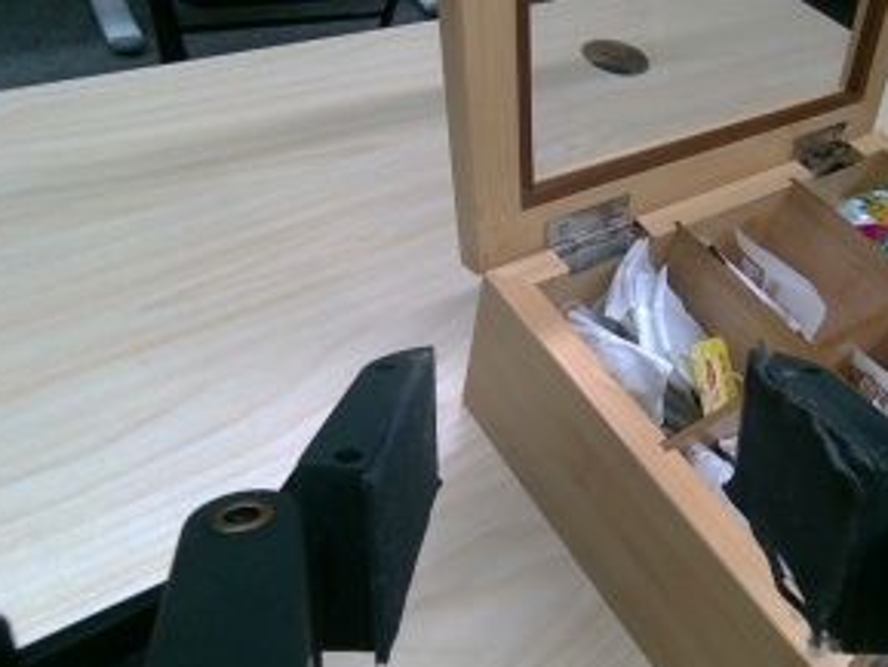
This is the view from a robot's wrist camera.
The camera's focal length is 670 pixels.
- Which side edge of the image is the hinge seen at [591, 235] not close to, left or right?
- Left
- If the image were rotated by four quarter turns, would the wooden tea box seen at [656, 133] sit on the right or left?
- Right
